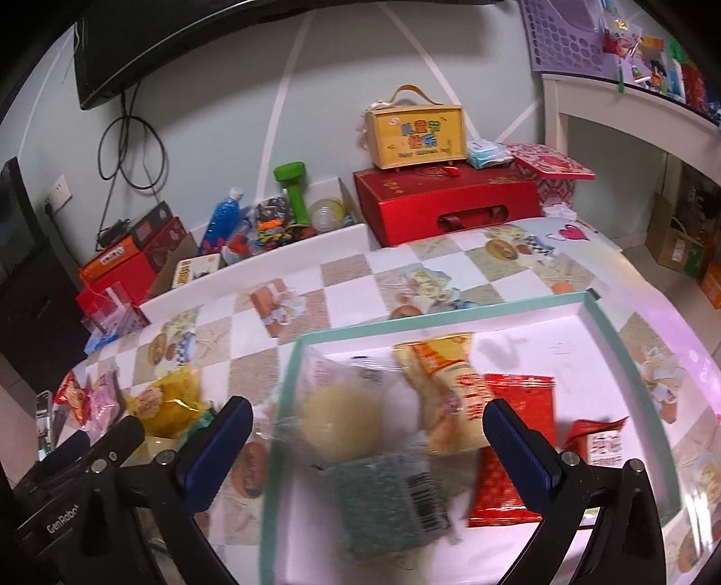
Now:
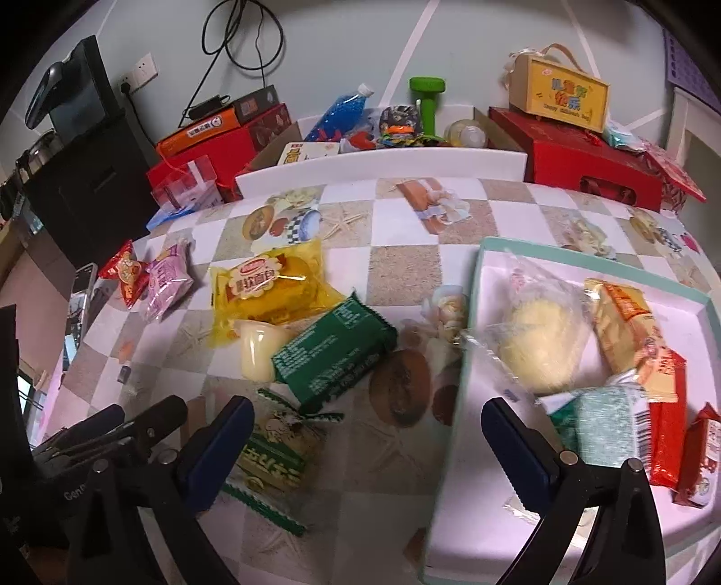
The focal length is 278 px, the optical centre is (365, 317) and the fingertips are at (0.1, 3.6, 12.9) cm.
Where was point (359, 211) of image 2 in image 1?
[221, 329]
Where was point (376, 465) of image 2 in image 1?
[240, 525]
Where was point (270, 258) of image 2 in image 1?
[155, 388]
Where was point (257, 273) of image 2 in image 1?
[149, 401]
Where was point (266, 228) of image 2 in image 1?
[162, 354]
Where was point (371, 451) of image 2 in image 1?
[236, 516]
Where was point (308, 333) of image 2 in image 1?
[184, 440]
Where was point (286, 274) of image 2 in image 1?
[167, 399]
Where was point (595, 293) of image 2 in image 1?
[405, 355]
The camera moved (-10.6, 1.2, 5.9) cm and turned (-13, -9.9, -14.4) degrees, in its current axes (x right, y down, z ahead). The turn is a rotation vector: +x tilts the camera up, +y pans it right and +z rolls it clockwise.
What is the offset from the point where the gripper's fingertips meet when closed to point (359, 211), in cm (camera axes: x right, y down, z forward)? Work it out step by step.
In image 1: (221, 329)
Lens distortion: too large to triangulate
Estimated depth ≈ 27.0 cm
Right of the camera ≈ -0.6 cm
Down from the camera ≈ -10.9 cm
From the fingertips = (right, down, depth) - fingertips = (-0.6, -10.9, 27.0) - (0.1, 3.6, 12.9) = (-0.7, -14.5, 14.1) cm
Between the fingers? no
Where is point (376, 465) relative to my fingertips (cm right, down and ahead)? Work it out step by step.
In image 1: (240, 525)
Lens distortion: too large to triangulate
Estimated depth ≈ 14.3 cm
Right of the camera ≈ 0.6 cm
Down from the camera ≈ 8.4 cm
From the fingertips = (right, down, depth) - fingertips = (0.6, 8.4, 14.3) - (0.1, 3.6, 12.9) = (0.5, 4.8, 1.4) cm
Between the fingers? no
